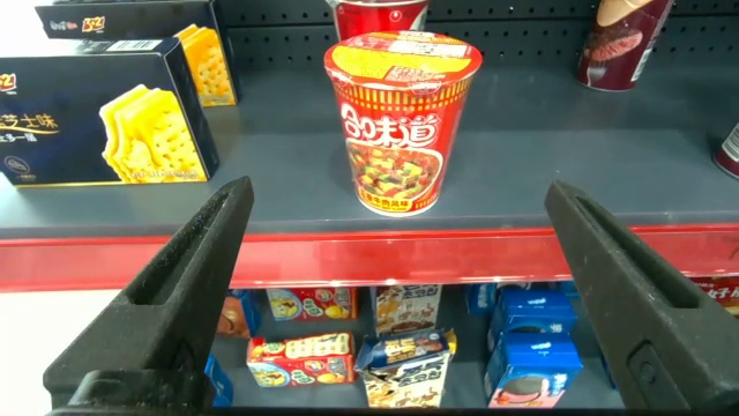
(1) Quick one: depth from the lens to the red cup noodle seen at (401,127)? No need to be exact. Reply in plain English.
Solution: I'd estimate 20 centimeters.
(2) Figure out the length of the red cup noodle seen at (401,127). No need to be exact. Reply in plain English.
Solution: Probably 11 centimeters.
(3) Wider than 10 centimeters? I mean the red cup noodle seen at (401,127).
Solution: No.
